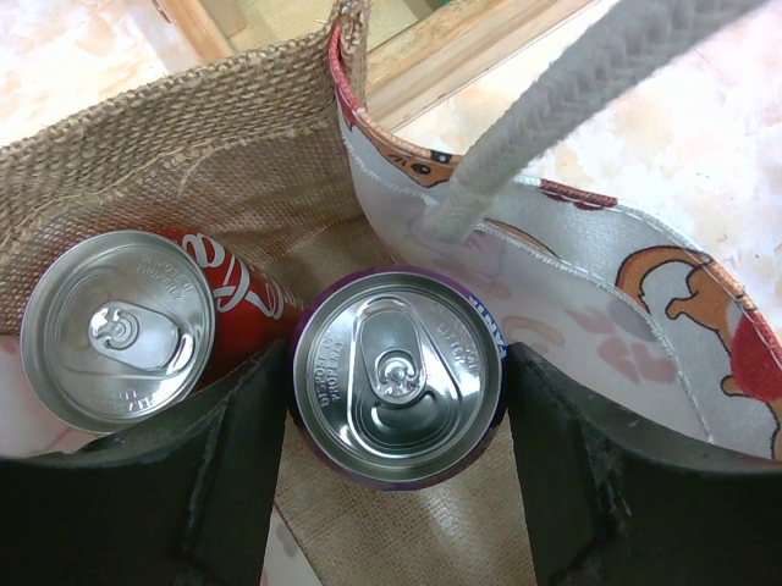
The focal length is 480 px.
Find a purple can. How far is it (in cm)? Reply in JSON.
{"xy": [400, 350], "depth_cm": 12.6}
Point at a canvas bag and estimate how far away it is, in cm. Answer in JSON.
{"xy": [224, 149], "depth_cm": 11.7}
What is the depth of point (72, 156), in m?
0.096
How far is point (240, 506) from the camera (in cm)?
9.8
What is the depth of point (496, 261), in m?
0.134
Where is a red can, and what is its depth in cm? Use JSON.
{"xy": [259, 311], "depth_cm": 13.5}
